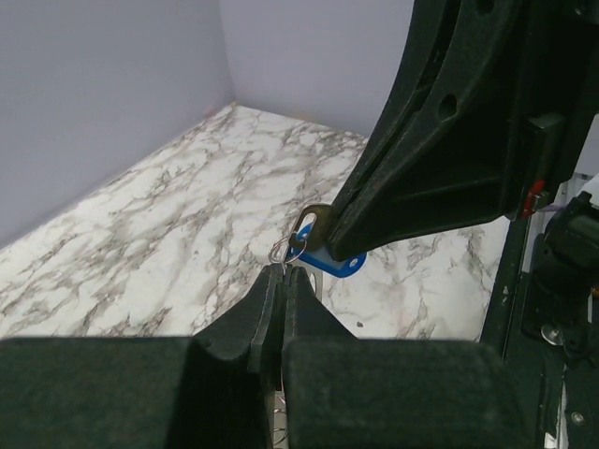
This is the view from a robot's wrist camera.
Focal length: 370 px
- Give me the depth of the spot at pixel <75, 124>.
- ~25.5in
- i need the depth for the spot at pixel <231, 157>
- ~30.6in
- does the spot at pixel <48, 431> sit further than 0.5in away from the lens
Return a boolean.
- true
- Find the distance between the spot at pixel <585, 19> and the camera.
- ~4.2in
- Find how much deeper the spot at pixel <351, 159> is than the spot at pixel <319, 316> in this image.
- ~26.2in
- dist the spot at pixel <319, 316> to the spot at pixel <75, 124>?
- ~28.4in
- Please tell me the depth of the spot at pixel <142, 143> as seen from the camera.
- ~30.9in
